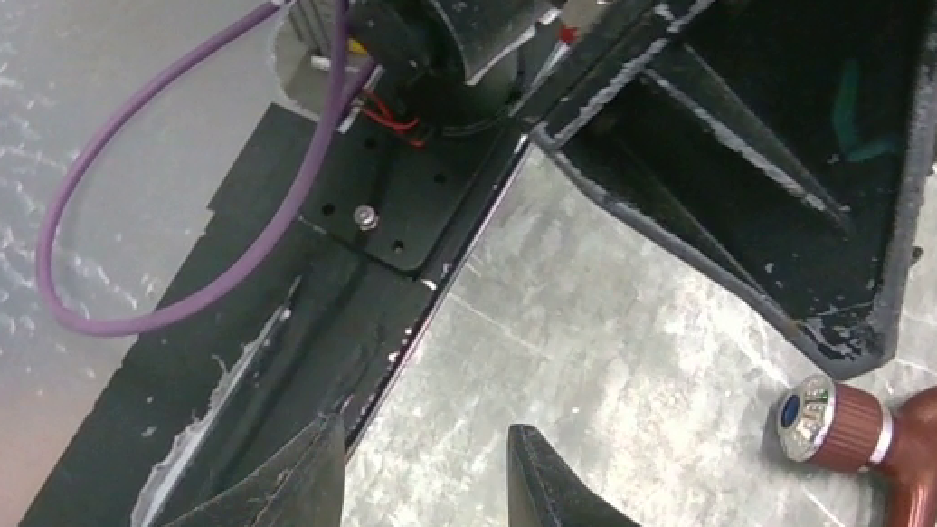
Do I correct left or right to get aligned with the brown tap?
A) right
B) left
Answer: A)
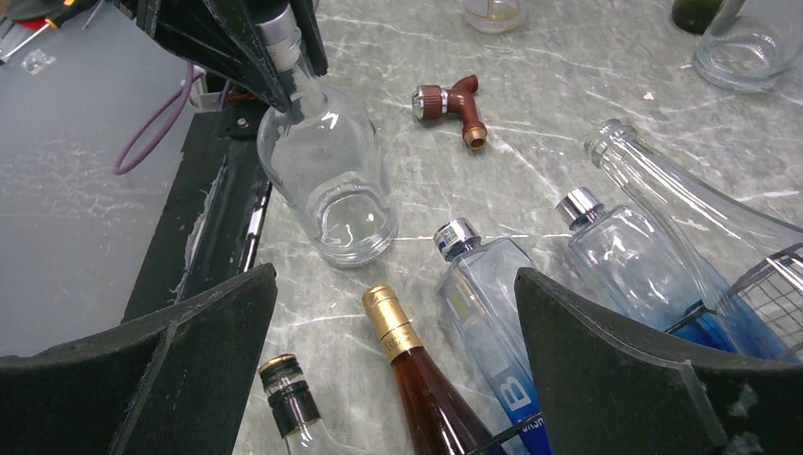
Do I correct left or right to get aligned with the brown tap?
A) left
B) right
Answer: B)
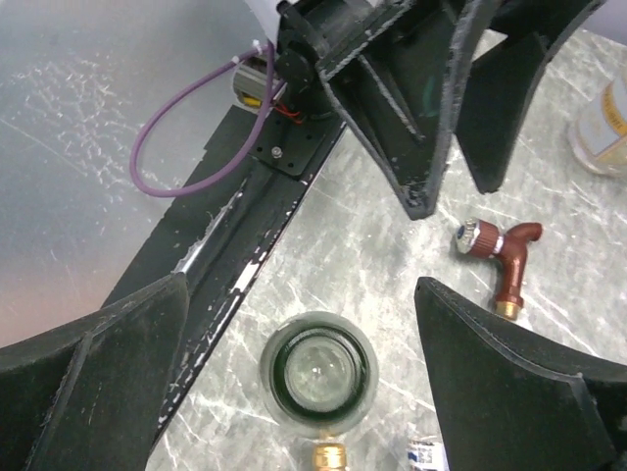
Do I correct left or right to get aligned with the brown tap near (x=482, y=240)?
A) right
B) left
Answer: A)
